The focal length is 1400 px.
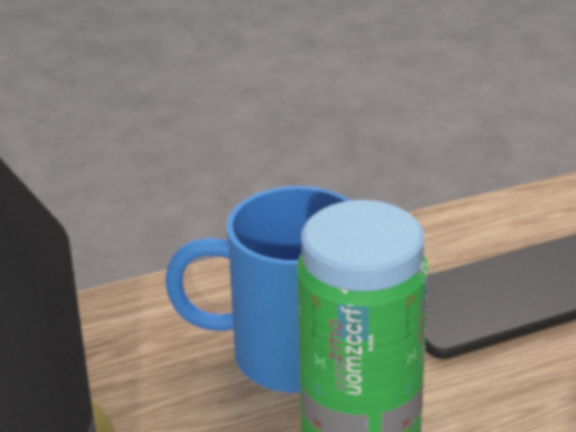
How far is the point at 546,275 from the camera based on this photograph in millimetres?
864

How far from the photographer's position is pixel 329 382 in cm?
68.0

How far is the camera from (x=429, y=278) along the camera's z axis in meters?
0.865

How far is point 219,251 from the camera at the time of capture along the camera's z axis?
779mm

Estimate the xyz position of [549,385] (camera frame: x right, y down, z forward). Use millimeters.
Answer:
(149, 97, 790)

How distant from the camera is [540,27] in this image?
8.492 feet

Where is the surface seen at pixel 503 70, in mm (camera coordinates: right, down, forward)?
(380, -256, 2451)

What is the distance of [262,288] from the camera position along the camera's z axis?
757 mm

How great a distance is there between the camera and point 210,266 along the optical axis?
35.23 inches

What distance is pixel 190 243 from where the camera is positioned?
0.781m

